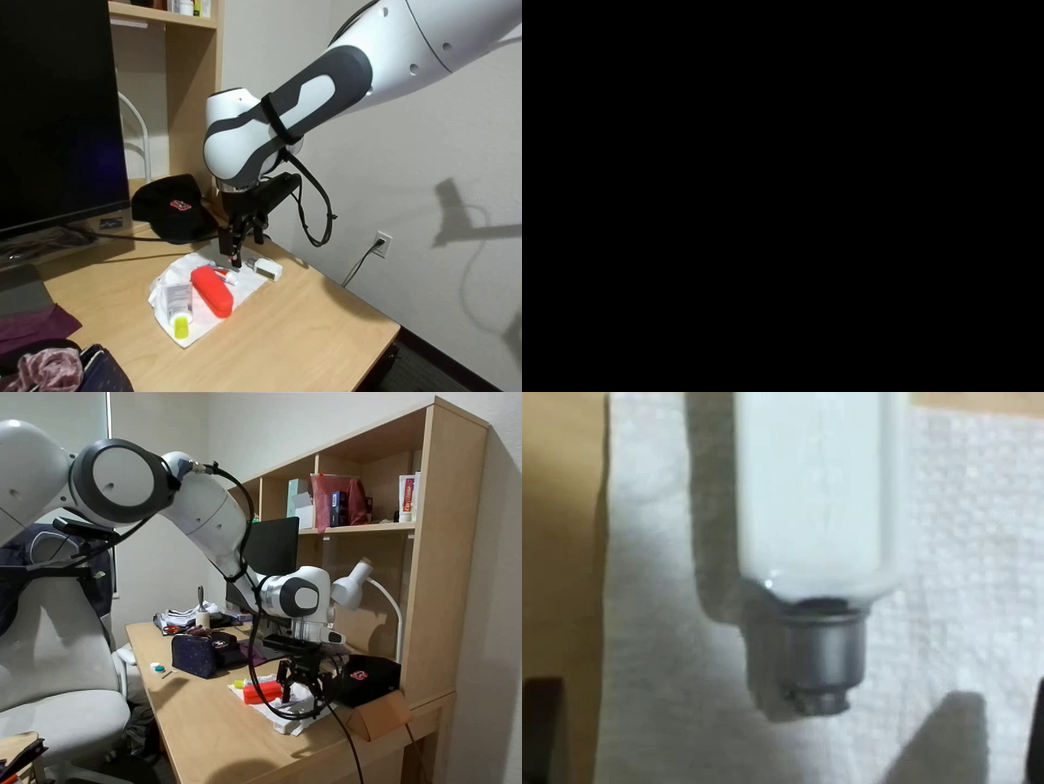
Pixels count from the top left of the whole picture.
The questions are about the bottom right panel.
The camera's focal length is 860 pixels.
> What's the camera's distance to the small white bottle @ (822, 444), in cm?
About 16.0 cm from the camera.
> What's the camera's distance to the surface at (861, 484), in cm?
About 16.2 cm from the camera.
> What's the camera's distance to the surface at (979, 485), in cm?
About 18.5 cm from the camera.
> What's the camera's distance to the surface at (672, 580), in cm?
About 18.1 cm from the camera.
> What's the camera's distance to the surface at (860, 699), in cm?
About 18.9 cm from the camera.
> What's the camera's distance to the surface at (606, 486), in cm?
About 17.9 cm from the camera.
